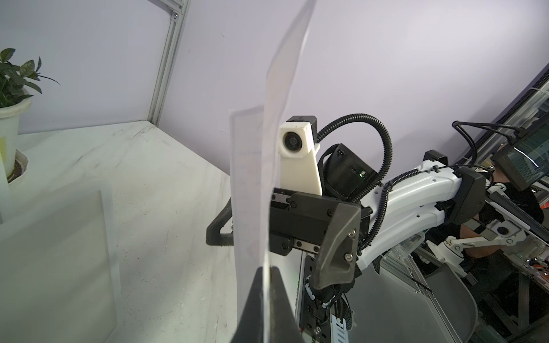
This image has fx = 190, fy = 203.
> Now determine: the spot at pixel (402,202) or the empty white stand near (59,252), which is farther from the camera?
The spot at pixel (402,202) is more distant.
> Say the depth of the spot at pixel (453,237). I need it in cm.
108.9 cm or so.
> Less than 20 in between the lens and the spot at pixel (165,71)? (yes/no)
no
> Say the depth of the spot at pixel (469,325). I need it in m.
That's 0.689 m.
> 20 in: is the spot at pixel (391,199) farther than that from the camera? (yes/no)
no
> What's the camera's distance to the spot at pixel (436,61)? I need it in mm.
Looks like 539 mm.
